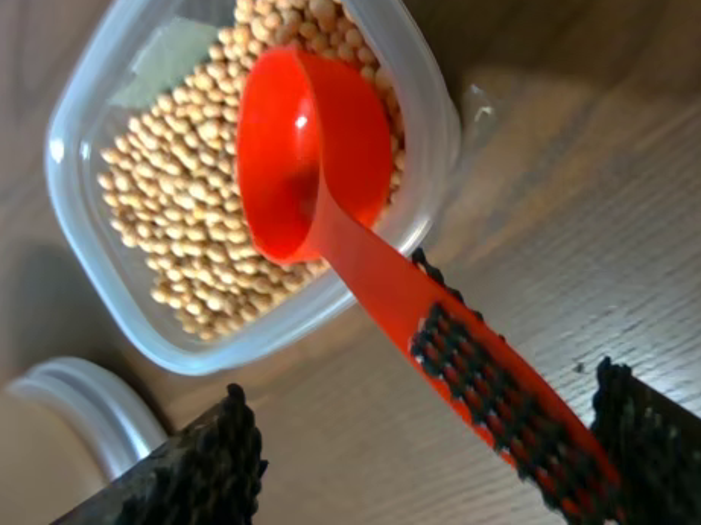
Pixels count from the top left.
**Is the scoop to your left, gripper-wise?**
Yes.

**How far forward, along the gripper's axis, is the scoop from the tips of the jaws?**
87 mm.

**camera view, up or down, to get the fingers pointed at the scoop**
Up.

